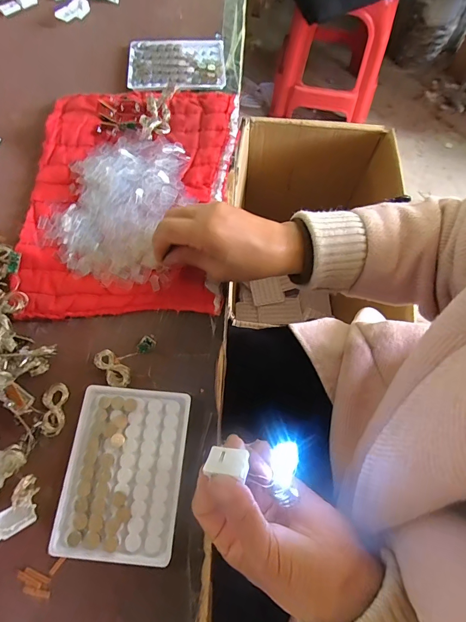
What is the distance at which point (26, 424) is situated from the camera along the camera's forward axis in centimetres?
29.7

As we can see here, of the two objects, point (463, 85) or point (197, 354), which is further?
point (463, 85)

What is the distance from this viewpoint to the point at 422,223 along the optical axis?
325mm

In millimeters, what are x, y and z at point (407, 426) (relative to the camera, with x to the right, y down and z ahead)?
(111, 73, 220)

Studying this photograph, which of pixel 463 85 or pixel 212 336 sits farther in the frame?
pixel 463 85

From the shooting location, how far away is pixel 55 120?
0.41m

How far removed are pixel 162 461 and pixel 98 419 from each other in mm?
67

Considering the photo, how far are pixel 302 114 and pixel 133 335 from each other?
54.46 inches

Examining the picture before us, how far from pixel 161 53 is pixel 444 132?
145.0cm

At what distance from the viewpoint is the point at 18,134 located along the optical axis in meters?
0.44

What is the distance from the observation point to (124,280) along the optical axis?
35.6 centimetres

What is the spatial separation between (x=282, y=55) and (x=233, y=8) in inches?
37.25

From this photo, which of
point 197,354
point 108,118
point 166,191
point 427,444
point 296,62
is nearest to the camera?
point 427,444

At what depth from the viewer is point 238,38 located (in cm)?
51.8

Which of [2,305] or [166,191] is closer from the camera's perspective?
[2,305]

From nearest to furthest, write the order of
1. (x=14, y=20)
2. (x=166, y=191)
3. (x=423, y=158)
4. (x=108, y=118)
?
(x=166, y=191) < (x=108, y=118) < (x=14, y=20) < (x=423, y=158)

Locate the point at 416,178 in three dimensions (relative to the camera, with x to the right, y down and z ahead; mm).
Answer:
(709, -511, 1335)

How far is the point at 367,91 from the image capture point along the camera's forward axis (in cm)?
130.9

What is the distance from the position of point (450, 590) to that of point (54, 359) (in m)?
0.34

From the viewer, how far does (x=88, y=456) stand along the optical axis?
0.29m

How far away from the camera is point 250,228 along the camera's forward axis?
0.995ft

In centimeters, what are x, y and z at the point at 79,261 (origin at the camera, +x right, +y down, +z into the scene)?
(-16.1, -5.2, 36.2)

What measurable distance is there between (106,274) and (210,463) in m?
0.22
